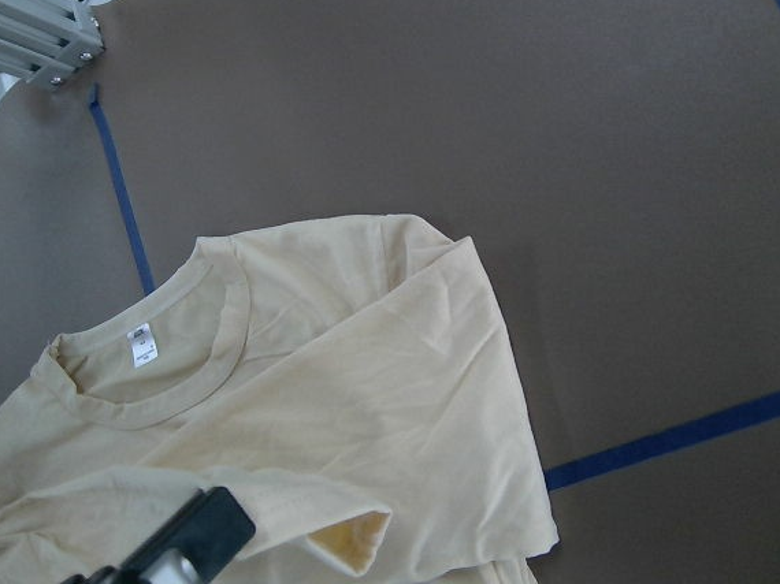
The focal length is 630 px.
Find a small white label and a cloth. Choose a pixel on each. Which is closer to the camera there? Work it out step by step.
Small white label: at (141, 338), depth: about 42.7 cm
Cloth: at (330, 379), depth: about 35.1 cm
Comparison: 35.1 < 42.7
Closer: cloth
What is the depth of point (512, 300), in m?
0.325
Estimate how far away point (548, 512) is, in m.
0.298
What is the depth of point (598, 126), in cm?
31.1
